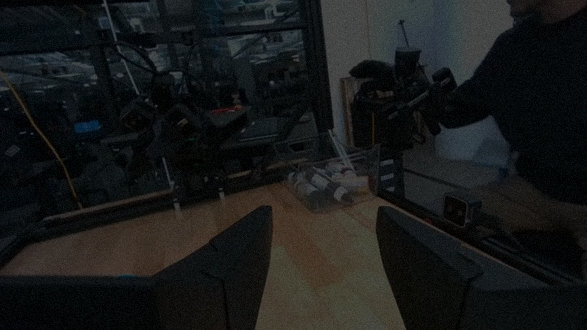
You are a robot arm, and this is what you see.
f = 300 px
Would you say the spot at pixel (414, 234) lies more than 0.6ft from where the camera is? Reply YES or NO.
NO.
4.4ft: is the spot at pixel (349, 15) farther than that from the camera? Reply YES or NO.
YES.
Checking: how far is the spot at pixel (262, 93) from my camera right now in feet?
Roughly 11.4ft.
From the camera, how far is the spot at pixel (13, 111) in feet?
Roughly 8.1ft.
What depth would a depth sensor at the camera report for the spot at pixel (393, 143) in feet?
Roughly 3.0ft.
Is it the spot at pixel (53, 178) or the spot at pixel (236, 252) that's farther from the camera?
The spot at pixel (53, 178).
